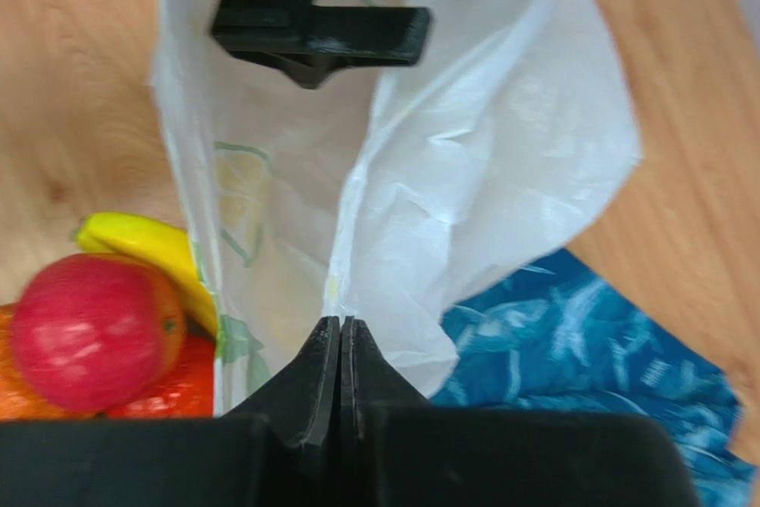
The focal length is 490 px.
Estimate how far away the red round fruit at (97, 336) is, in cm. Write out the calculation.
Physical size ≈ 7.7 cm
Edge pixels: (73, 255), (118, 403)
Size in the image = √((118 − 73)² + (403 − 255)²) = 155 px
Depth = focal length × physical size / size in the image = 490 × 7.7 / 155 = 24.3 cm
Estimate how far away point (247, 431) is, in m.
0.03
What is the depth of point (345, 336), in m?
0.12
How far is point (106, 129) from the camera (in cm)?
33.9
